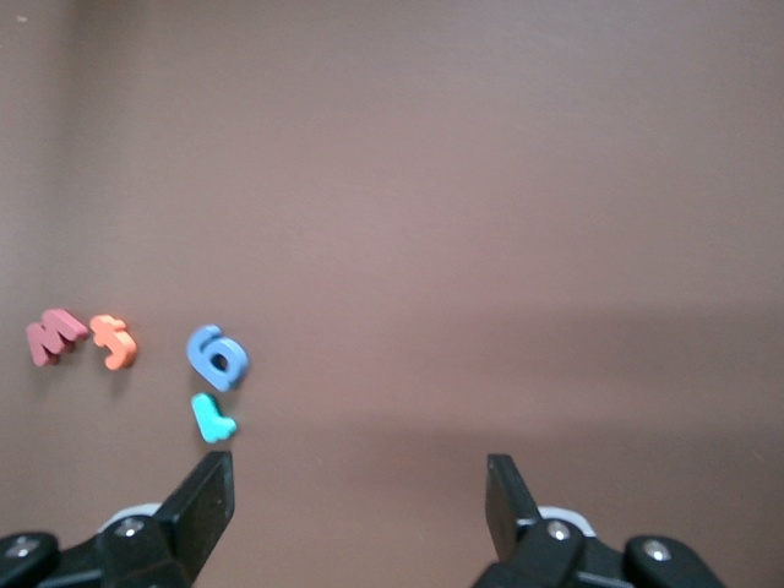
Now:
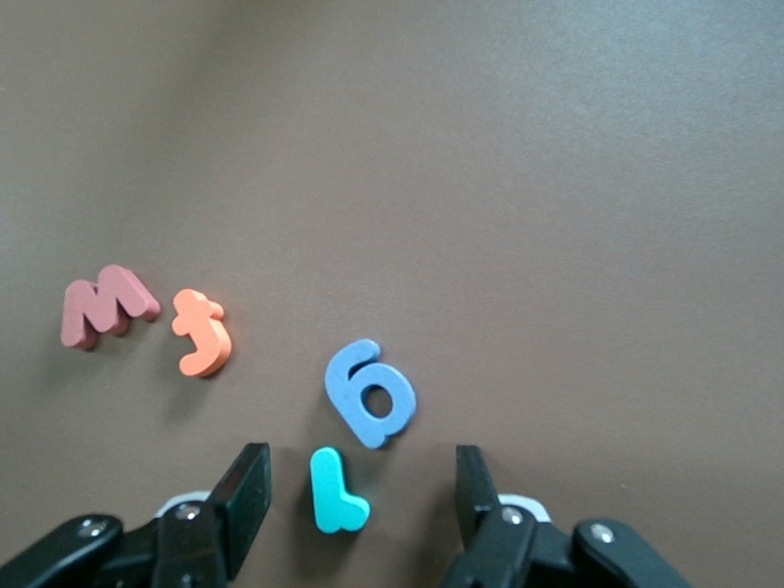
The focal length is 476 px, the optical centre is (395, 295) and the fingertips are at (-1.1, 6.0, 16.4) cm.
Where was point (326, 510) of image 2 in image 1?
[206, 430]
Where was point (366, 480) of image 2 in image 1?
[230, 408]
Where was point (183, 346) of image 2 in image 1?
[104, 352]
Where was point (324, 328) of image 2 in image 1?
[186, 322]
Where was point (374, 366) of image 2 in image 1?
[215, 343]
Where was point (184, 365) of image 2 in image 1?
[109, 364]
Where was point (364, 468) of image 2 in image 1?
[227, 401]
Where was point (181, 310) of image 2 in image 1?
[97, 330]
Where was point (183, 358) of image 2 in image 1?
[106, 359]
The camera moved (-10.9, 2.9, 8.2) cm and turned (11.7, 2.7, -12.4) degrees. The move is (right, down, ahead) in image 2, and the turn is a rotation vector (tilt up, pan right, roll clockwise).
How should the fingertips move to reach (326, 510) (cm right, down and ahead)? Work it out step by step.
In image 1: (206, 430)
Lens distortion: small
Without the rotation = (206, 430) rotated by (-11.7, -2.7, 12.4) degrees = (126, 494)
Parallax in x = 126 - 326 = -200 px
Pixels from centre = 126 - 395 = -269 px
Depth = (focal length * move right - pixels from centre * move ahead) / parallax = (476 * (-10.9) - (-269) * 8.2) / (-200) = (-5188.4 - (-2205.8)) / (-200) = -2982.6 / (-200) = 14.9 cm
Right of the camera = (x - centre x) * depth / focal length = (326 - 395) * 14.9 / 476 = -2.2 cm
Down from the camera = (y - centre y) * depth / focal length = (510 - 295) * 14.9 / 476 = 6.7 cm
From the fingertips = (right, down, depth) - fingertips = (-2.2, 6.7, 14.9) - (-1.1, 6.0, 16.4) = (-1.1, 0.7, -1.5) cm
Would the fingertips close on that exact spot? yes
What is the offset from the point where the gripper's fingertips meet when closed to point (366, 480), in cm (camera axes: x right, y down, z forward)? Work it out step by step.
In image 1: (230, 408)
Lens distortion: small
Without the rotation = (230, 408) rotated by (-11.7, -2.7, 12.4) degrees = (159, 475)
Parallax in x = 159 - 366 = -207 px
Pixels from centre = 159 - 395 = -236 px
Depth = (focal length * move right - pixels from centre * move ahead) / parallax = (476 * (-10.9) - (-236) * 8.2) / (-207) = (-5188.4 - (-1935.2)) / (-207) = -3253.2 / (-207) = 15.7 cm
Right of the camera = (x - centre x) * depth / focal length = (366 - 395) * 15.7 / 476 = -1.0 cm
Down from the camera = (y - centre y) * depth / focal length = (480 - 295) * 15.7 / 476 = 6.1 cm
From the fingertips = (right, down, depth) - fingertips = (-1.0, 6.1, 15.7) - (-1.1, 6.0, 16.4) = (0.1, 0.1, -0.7) cm
Would the fingertips close on that exact spot? yes
